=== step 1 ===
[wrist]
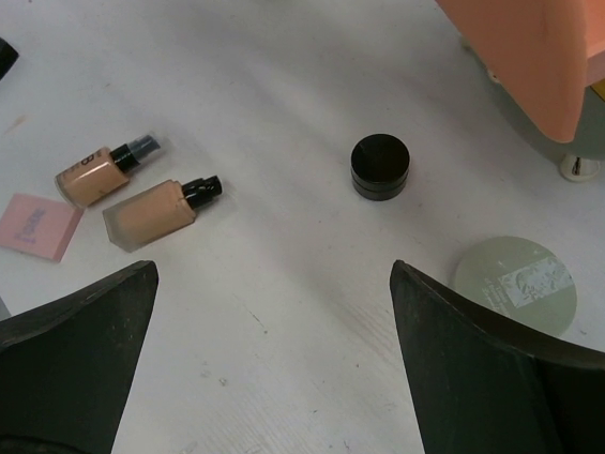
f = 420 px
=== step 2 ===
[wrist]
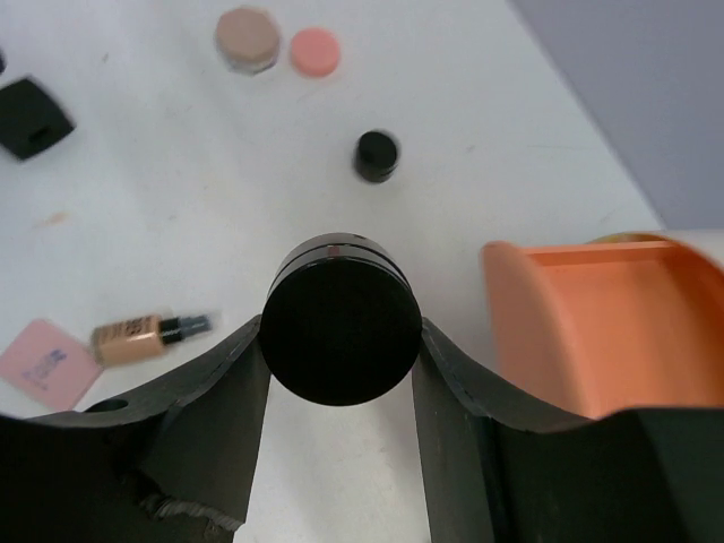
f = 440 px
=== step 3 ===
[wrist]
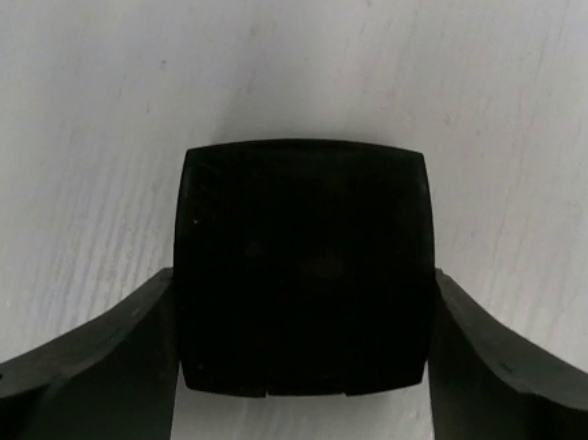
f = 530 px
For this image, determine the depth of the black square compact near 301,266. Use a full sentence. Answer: The distance from the camera to the black square compact near 301,266 is 13.0 centimeters.
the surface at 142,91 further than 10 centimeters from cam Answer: yes
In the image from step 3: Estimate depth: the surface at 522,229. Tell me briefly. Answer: The surface at 522,229 sits 15.3 centimeters from the camera.
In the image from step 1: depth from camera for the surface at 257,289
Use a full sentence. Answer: Along the camera's viewing axis, the surface at 257,289 is 33.4 centimeters out.
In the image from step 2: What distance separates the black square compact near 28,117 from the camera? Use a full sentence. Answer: The camera sees the black square compact near 28,117 at a depth of 41.7 centimeters.
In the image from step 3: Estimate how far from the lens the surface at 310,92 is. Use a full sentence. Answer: Measured from the camera, the surface at 310,92 is 15.0 centimeters away.
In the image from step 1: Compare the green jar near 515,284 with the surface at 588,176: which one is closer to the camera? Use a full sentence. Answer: Between the green jar near 515,284 and the surface at 588,176, the lens is nearest to the green jar near 515,284.
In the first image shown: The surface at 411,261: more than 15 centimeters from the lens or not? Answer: yes
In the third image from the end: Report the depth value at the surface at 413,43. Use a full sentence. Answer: The estimated depth of the surface at 413,43 from the camera is 40.1 centimeters.
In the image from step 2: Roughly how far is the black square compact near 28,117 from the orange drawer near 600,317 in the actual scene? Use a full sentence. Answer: The Euclidean distance from the black square compact near 28,117 to the orange drawer near 600,317 measures 51.9 centimeters.
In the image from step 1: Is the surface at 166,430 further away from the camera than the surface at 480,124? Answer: no
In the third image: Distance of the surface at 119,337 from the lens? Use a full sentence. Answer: The surface at 119,337 lies at roughly 9.8 centimeters from the camera.
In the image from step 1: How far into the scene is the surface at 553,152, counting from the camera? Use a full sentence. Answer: In camera coordinates, the surface at 553,152 has a depth of 34.2 centimeters.
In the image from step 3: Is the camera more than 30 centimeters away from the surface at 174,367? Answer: no
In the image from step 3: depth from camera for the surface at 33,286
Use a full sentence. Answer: The surface at 33,286 appears at a camera distance of 14.8 centimeters.
